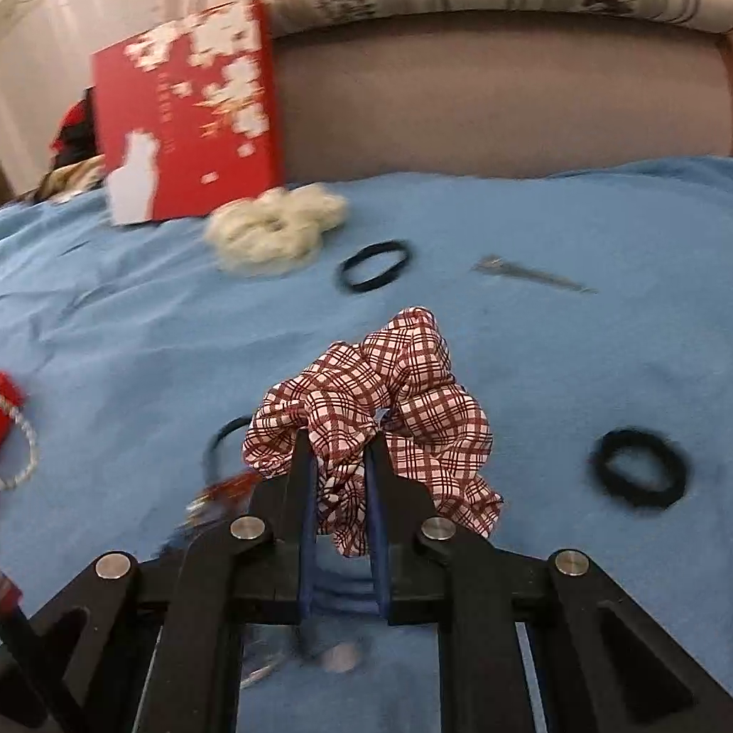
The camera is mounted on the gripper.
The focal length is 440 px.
Q: For a loop over y counting down from height-1 in top-left-origin pixel coordinates, which is reached first, the white scrunchie near (268, 234) or the black scrunchie near (619, 440)?
A: the black scrunchie
Q: Suppose the white scrunchie near (268, 234) were placed in the black scrunchie near (619, 440)'s spot. Would it appear smaller in the camera image than it does now?
A: no
Q: To shift the view from the black scrunchie near (619, 440) toward the white scrunchie near (268, 234), should the camera pan right or left?
A: left
